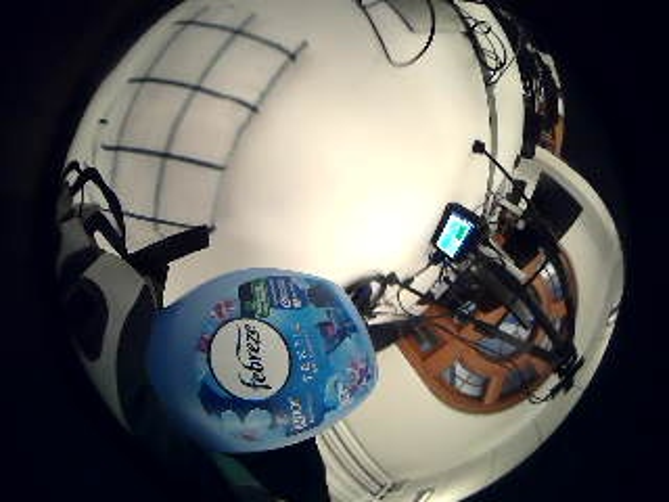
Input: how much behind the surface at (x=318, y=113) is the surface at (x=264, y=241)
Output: 0.050 metres.
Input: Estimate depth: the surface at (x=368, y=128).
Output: 0.168 metres.
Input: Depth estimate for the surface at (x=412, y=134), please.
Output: 0.198 metres.
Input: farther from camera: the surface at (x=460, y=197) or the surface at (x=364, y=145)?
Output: The surface at (x=460, y=197).
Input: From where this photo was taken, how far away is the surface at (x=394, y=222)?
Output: 0.279 metres.
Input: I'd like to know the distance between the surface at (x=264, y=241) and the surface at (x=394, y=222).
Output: 0.218 metres.
